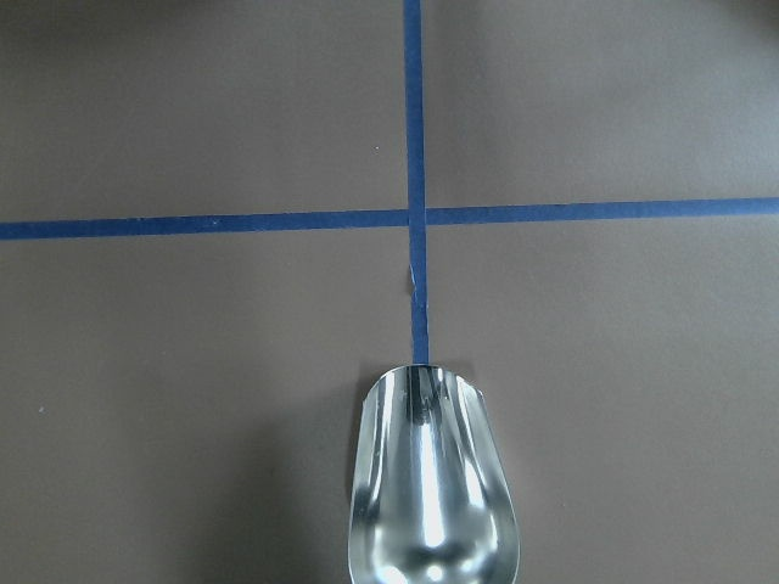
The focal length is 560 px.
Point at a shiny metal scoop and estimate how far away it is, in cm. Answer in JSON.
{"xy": [433, 520], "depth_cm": 32.5}
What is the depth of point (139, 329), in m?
0.330
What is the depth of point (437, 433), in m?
0.330
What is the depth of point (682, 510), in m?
0.364
